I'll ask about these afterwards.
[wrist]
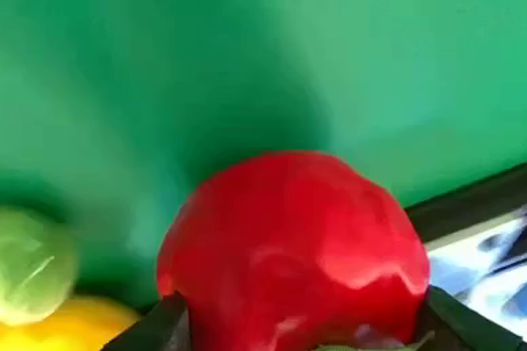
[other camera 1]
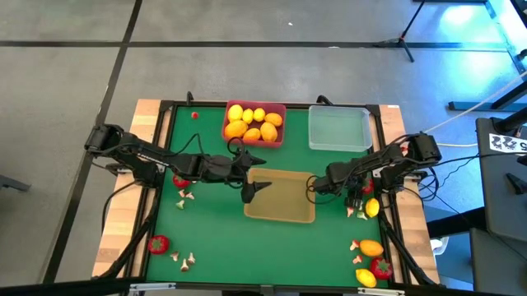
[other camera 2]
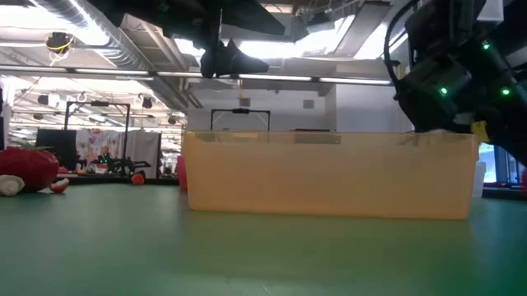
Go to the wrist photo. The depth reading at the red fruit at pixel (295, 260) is 88 mm.
